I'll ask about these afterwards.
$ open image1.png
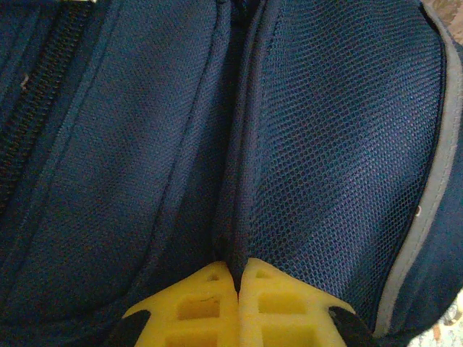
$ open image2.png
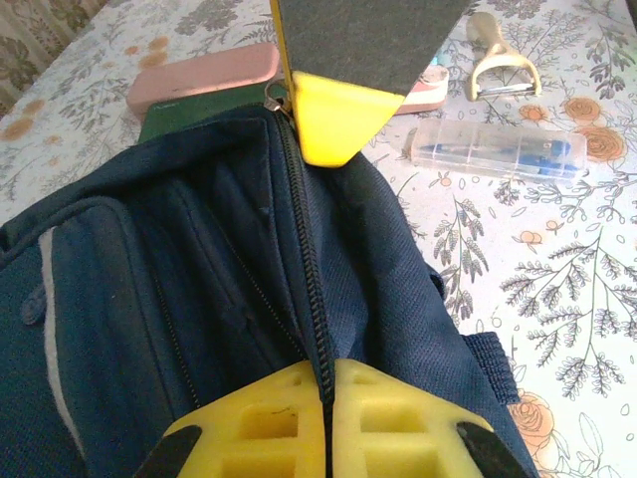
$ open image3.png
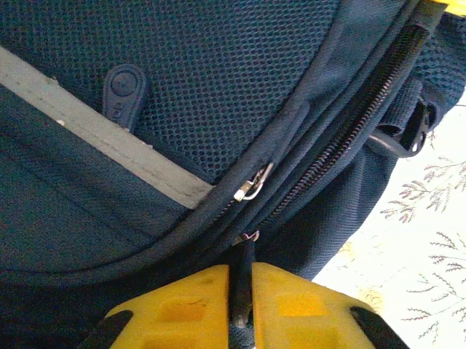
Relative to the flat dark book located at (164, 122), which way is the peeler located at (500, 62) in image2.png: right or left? right
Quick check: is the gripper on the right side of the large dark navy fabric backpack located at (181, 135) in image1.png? yes
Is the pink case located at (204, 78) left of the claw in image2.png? yes
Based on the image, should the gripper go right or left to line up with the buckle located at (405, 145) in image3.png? right
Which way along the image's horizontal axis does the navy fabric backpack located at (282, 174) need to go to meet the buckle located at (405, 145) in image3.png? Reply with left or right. right
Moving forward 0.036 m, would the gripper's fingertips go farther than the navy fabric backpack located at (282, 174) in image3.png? yes
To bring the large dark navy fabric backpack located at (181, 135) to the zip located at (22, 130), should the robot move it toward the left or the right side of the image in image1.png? left
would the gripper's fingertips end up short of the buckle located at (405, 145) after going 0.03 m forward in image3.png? yes
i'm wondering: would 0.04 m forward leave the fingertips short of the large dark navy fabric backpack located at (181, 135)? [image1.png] no
